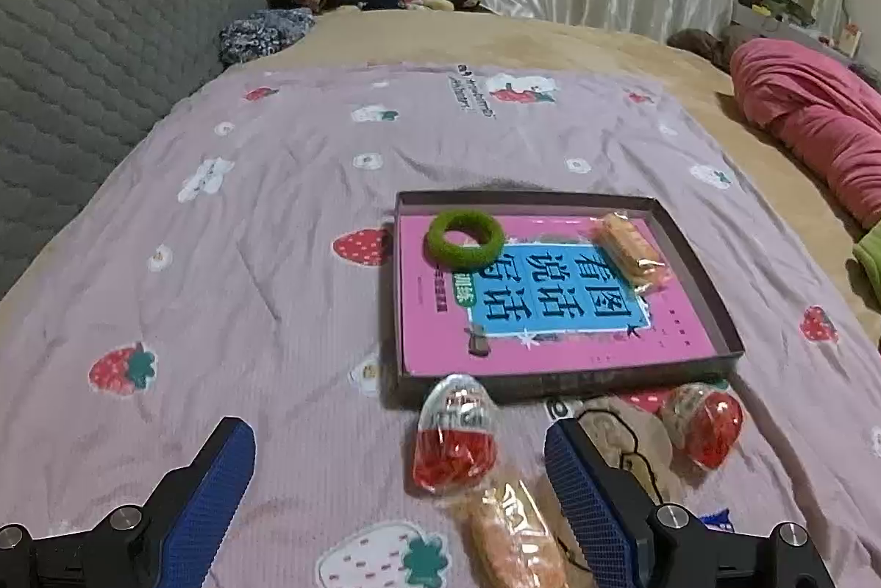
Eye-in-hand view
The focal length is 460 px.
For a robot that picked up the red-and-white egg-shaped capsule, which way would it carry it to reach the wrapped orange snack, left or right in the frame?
Right
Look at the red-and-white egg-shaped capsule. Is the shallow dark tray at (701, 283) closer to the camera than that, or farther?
Farther
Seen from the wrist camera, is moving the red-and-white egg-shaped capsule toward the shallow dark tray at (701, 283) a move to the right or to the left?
Right
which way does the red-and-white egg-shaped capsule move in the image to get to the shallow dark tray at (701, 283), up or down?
Up
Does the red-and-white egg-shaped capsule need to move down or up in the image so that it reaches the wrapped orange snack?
Up
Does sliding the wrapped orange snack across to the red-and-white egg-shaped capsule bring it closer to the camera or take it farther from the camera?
Closer
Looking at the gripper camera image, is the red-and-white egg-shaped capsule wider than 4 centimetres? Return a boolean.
True
